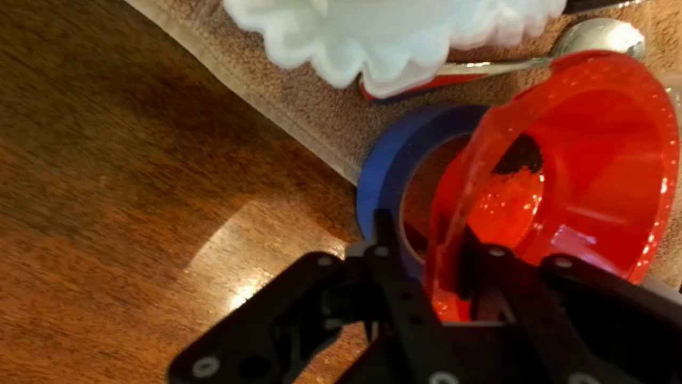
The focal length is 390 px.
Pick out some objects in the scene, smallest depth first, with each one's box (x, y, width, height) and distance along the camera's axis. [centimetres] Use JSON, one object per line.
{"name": "white scalloped bowl", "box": [224, 0, 342, 97], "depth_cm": 14.9}
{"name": "blue ring", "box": [356, 104, 132, 177], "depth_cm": 19.6}
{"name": "brown towel", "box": [127, 0, 555, 286], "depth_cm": 20.3}
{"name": "metal spoon", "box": [403, 18, 242, 75], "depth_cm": 24.0}

